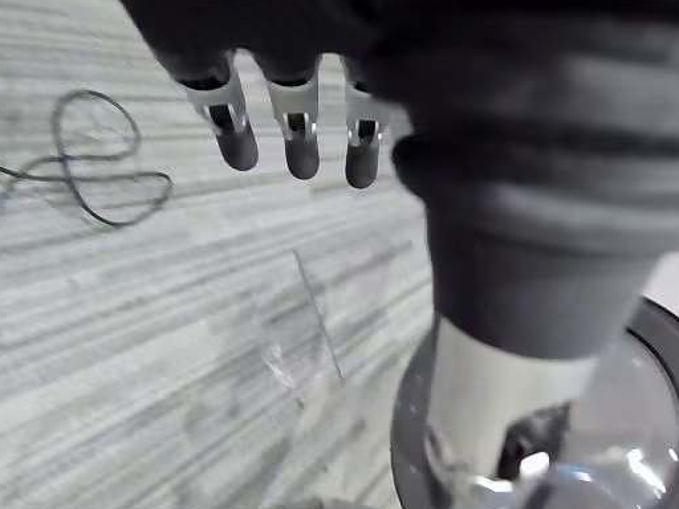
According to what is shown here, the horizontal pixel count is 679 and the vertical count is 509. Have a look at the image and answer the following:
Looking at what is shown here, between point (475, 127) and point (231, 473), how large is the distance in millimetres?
705

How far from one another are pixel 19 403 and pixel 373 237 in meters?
0.716

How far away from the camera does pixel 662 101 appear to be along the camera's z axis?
0.053m

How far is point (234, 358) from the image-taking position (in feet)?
2.233

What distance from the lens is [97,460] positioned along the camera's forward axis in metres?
0.526

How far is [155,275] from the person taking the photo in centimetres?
62.0

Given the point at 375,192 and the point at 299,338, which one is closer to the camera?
the point at 299,338

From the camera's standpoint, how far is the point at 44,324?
51.7 centimetres

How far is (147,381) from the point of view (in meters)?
0.583

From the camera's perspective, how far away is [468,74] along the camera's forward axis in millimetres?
56

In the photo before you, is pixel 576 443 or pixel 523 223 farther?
pixel 576 443

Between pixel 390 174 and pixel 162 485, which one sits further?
pixel 390 174

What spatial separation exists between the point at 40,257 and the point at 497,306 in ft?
1.995

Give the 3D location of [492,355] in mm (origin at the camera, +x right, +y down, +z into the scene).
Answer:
(35, 23, 92)

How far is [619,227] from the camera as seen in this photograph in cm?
6.1

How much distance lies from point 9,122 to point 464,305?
2.179 ft

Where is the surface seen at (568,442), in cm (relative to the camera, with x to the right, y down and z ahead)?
(25.8, 21.2, 44.9)

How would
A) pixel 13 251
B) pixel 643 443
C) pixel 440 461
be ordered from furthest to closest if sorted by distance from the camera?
pixel 13 251 > pixel 643 443 > pixel 440 461

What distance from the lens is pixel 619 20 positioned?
0.048m

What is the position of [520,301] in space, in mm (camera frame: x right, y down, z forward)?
(36, 9, 79)

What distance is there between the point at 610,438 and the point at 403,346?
1.906 feet

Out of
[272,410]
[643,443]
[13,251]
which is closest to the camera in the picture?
[643,443]

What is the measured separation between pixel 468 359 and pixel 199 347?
0.614 metres
